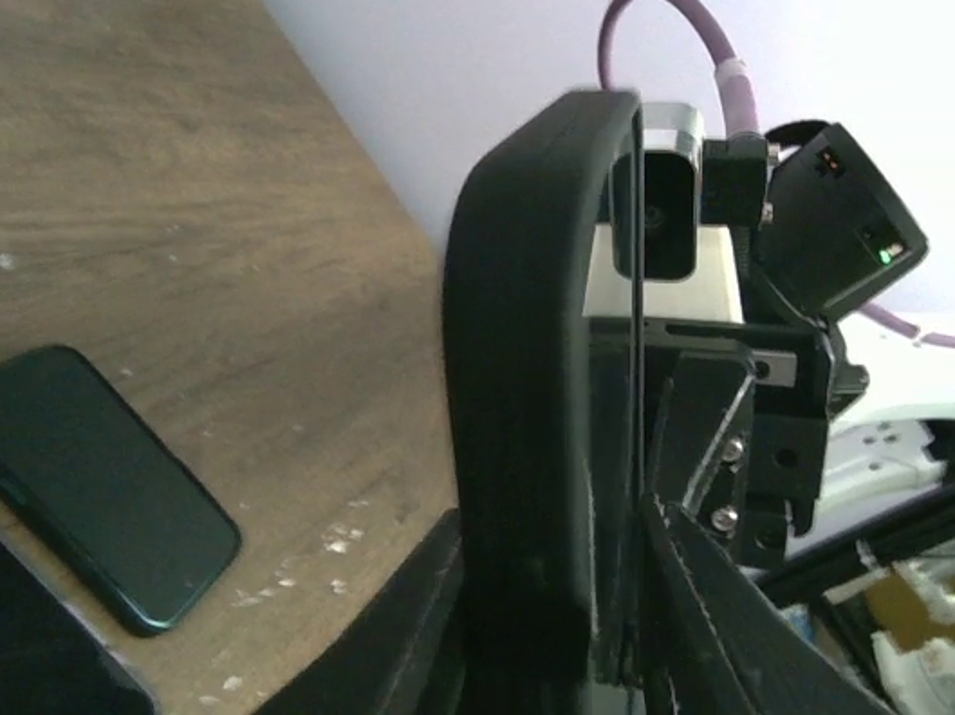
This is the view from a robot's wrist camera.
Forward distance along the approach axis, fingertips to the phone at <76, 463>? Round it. 20cm
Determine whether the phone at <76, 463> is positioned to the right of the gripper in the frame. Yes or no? no
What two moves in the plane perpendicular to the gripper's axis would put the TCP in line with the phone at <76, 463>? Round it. left: 24cm / down: 15cm
